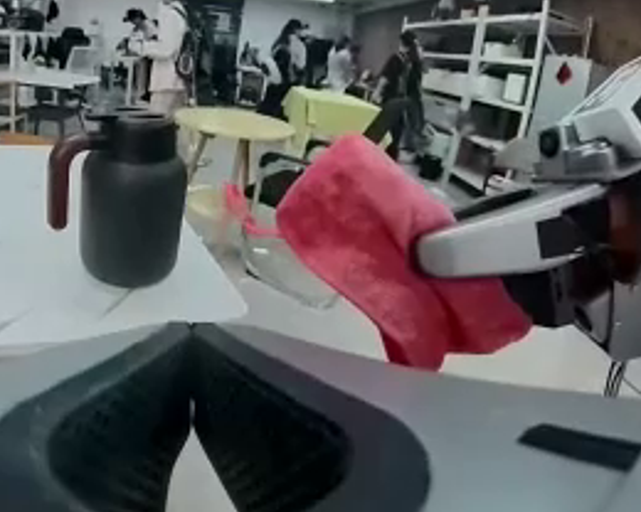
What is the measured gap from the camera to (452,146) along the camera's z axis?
440.3 cm

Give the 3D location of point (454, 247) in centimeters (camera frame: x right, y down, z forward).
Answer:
(6.9, -0.3, 20.3)

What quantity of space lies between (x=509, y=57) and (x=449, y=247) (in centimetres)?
430.3

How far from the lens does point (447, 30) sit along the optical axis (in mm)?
4476

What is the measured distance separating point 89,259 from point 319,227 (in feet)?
1.104

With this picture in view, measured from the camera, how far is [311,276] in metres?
2.066

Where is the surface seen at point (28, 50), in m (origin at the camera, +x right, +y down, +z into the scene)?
(-2.668, -1.839, 2.365)

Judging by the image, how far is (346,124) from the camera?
275.1 centimetres

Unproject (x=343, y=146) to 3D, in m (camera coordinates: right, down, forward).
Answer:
(0.015, -0.061, 0.211)

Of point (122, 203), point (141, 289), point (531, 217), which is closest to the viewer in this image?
point (531, 217)

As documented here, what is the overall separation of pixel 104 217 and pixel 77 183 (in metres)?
0.369

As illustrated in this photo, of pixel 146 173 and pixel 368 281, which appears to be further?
pixel 146 173

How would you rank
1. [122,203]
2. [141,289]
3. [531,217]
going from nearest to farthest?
[531,217], [122,203], [141,289]

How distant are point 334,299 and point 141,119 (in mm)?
1663

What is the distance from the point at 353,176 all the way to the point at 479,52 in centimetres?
458.2

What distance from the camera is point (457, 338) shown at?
0.763ft

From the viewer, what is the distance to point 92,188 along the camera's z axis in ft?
1.185

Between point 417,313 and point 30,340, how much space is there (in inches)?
13.99

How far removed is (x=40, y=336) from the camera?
32.6cm

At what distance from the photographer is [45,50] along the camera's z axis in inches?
105.87

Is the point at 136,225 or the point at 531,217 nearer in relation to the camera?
the point at 531,217

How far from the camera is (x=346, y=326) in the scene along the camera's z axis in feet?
5.956

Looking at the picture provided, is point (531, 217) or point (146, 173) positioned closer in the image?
point (531, 217)
